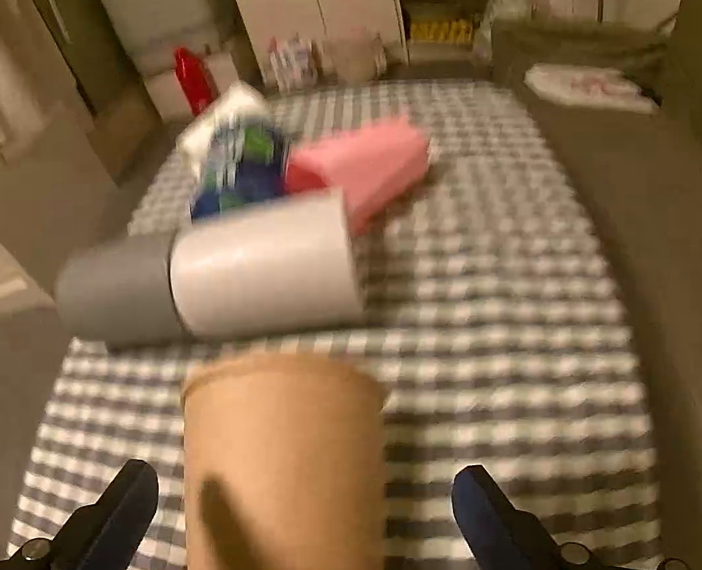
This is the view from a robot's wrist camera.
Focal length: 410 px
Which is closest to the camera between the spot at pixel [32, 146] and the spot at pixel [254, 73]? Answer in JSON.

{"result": "spot at pixel [32, 146]"}

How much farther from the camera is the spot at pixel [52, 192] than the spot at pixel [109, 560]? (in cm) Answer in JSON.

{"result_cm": 103.7}

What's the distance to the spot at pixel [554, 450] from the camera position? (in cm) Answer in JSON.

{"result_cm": 17.3}

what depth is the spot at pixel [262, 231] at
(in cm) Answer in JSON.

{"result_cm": 20.5}

